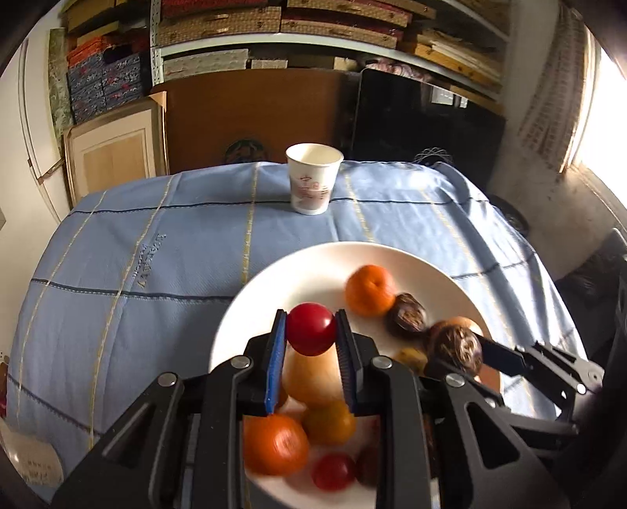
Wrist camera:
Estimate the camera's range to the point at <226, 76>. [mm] 778mm
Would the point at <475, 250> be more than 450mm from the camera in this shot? No
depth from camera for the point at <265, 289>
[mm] 207mm
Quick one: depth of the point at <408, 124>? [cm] 95.1cm
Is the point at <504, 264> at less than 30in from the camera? Yes
